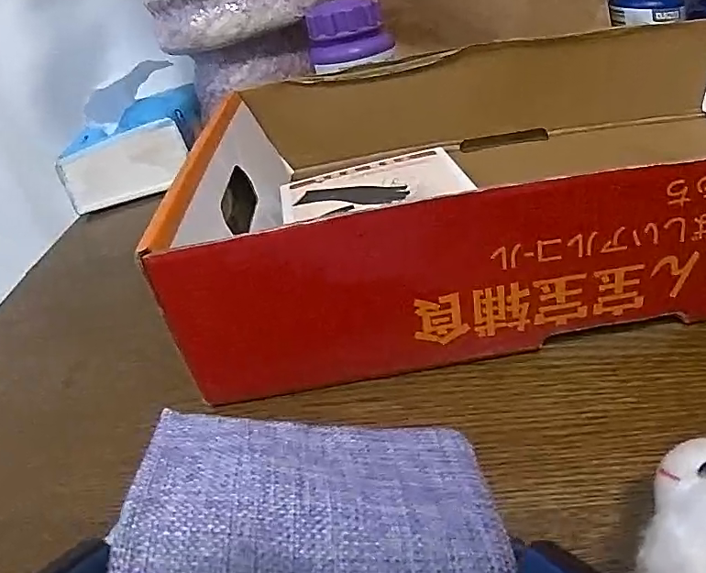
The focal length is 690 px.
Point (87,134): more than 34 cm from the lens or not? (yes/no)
Yes
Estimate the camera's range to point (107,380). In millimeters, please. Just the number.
298
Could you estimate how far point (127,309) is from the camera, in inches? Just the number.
13.9
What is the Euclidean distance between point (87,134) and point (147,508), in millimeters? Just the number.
438
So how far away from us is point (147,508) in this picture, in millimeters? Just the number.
146
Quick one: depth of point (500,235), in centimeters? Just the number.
21.8
